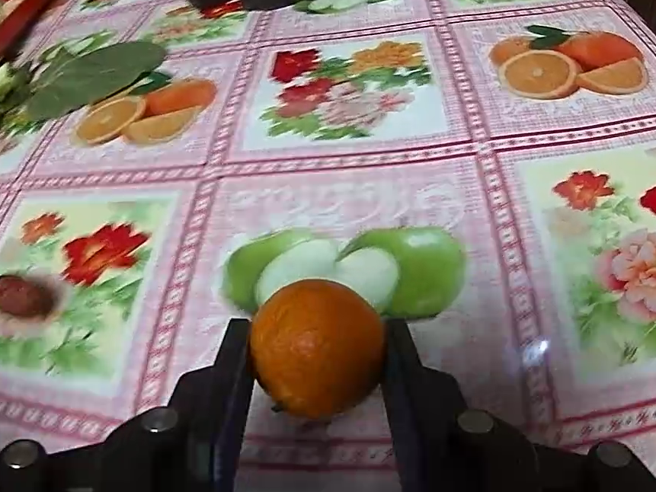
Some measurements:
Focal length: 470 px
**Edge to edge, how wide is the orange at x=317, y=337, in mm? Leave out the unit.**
32

